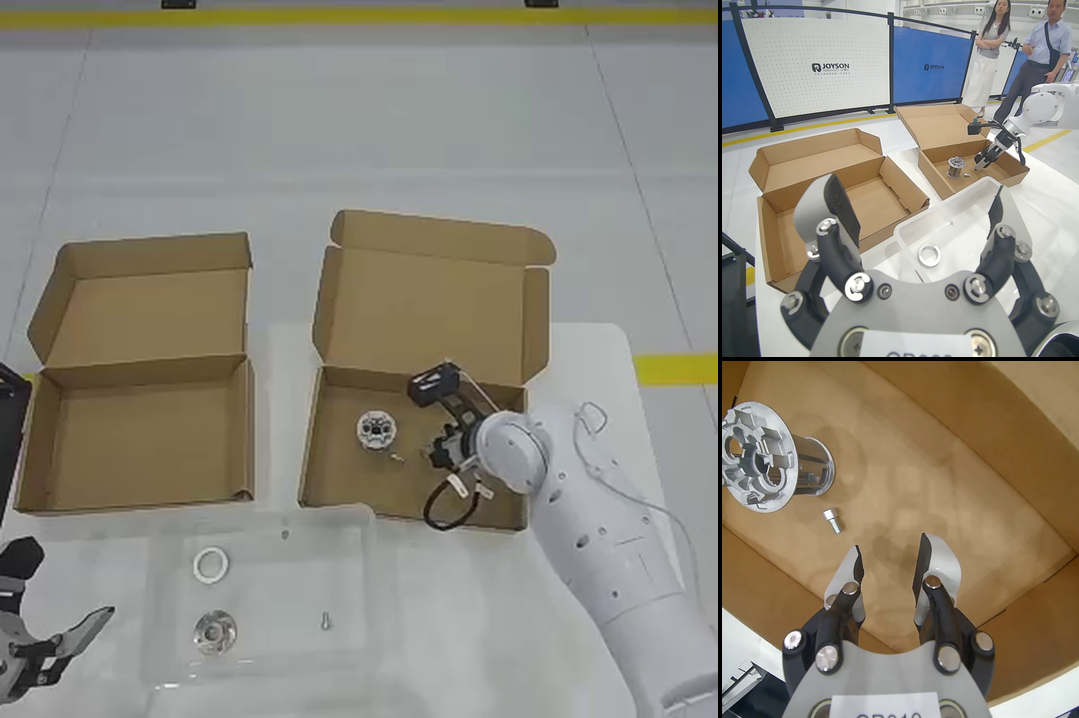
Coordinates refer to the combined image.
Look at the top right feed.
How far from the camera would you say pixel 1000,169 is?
Pixel 1000,169 sits about 57.7 cm away.

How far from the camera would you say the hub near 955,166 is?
The hub near 955,166 sits about 49.7 cm away.

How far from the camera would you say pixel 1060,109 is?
Pixel 1060,109 sits about 33.2 cm away.

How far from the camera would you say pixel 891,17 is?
Pixel 891,17 sits about 157.6 cm away.

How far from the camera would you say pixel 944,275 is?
Pixel 944,275 sits about 32.6 cm away.

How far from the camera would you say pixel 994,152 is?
Pixel 994,152 sits about 47.4 cm away.

